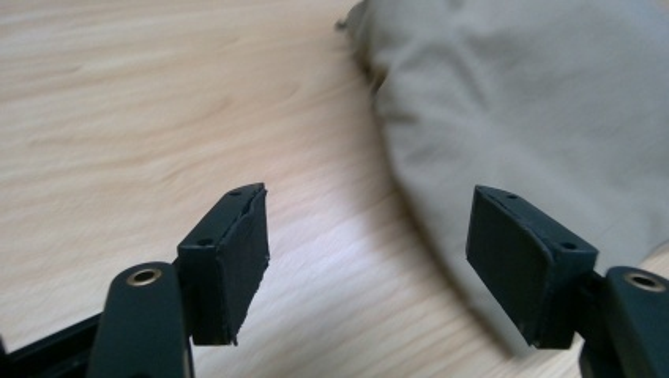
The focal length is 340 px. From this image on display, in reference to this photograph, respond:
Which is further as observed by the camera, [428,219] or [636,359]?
[428,219]

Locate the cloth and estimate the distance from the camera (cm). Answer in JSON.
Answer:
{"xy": [537, 101], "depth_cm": 19.9}

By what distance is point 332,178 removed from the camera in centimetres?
17.4

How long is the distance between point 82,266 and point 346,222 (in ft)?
0.361

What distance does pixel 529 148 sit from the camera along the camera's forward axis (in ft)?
0.640

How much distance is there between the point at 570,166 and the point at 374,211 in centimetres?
11.9

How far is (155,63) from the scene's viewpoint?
21.7 centimetres

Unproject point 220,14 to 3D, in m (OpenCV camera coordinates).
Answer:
(-0.087, -0.133, 0.259)

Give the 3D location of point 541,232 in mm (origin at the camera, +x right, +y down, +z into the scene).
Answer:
(44, 9, 73)

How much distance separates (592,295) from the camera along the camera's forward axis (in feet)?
0.214

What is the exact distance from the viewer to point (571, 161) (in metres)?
0.192

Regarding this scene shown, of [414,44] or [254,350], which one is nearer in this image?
[254,350]

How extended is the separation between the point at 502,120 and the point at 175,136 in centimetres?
18.3

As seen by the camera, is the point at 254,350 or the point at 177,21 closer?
the point at 254,350

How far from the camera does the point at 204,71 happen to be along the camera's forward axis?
0.216 m

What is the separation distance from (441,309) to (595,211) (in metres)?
0.107

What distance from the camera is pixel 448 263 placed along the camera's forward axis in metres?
0.150

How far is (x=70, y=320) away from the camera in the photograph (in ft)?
0.407
